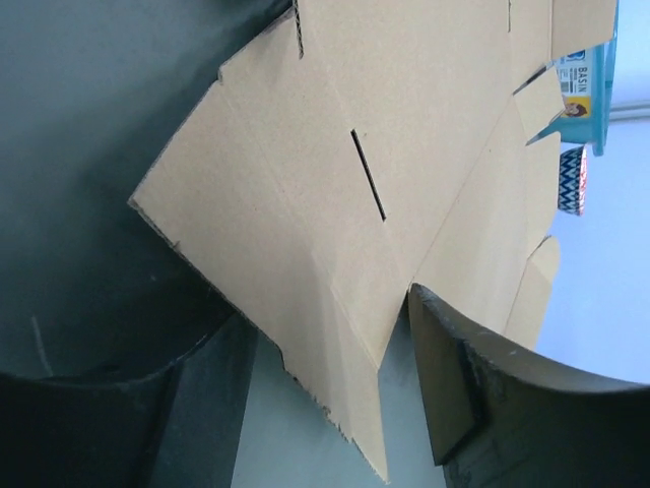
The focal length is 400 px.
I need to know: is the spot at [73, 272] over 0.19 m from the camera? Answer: No
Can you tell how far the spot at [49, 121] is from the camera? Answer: About 0.099 m
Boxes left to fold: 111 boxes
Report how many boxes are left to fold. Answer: There are 111 boxes left to fold.
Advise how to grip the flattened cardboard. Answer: Pinch a thin edge gently without creasing it.
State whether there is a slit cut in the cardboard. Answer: Yes, there is a slit.
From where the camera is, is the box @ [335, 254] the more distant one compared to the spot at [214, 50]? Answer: Yes
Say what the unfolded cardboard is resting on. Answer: The cardboard is resting on a dark grey surface.
